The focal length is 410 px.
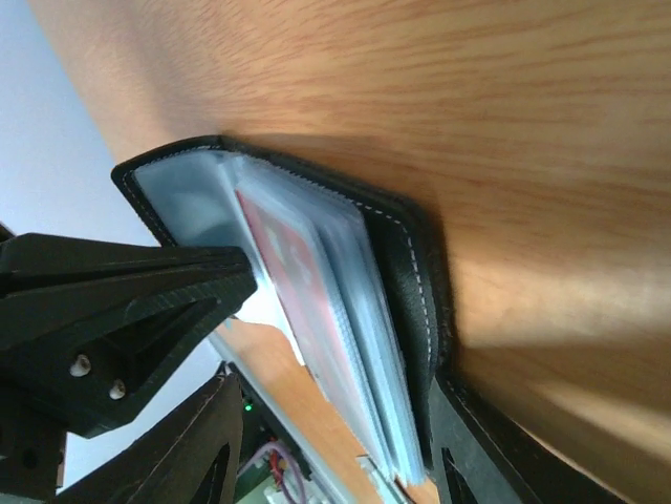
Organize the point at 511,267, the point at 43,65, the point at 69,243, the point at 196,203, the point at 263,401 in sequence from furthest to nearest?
the point at 43,65, the point at 263,401, the point at 196,203, the point at 69,243, the point at 511,267

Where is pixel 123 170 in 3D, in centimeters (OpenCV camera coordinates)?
(-8.4, -3.1, 16.4)

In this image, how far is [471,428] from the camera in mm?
71

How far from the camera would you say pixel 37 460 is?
132 mm

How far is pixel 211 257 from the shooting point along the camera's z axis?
0.15 metres

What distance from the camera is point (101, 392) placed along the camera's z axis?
14.4 centimetres

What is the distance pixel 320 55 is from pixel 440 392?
7.3 cm

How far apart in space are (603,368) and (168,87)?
18.0cm

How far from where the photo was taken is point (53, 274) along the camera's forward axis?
134mm

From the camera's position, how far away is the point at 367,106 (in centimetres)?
7.5

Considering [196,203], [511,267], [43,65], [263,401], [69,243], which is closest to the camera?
[511,267]

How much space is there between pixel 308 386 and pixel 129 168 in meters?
0.16

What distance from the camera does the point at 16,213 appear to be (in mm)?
581

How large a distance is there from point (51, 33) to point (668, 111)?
545 mm

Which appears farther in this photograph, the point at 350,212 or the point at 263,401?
the point at 263,401

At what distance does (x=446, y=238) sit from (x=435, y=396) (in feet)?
0.13

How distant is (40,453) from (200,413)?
4.03 inches

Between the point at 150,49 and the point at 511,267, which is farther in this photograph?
the point at 150,49

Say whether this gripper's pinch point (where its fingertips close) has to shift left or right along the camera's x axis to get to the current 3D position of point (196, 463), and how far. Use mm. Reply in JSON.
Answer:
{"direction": "left", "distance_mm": 25}

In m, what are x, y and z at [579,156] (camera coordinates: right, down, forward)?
(0.029, -0.011, 0.048)

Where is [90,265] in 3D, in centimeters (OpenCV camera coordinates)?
(-8.2, 0.5, 13.8)

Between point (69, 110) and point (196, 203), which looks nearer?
point (196, 203)

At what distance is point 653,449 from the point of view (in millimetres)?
61

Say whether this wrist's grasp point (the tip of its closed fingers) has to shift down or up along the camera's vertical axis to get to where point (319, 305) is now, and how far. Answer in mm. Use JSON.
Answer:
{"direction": "up", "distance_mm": 20}

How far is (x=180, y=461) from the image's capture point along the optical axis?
0.211ft

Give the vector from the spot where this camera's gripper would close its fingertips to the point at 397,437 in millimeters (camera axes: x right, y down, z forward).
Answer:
(17, 16, 14)

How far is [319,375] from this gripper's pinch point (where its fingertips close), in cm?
5.5
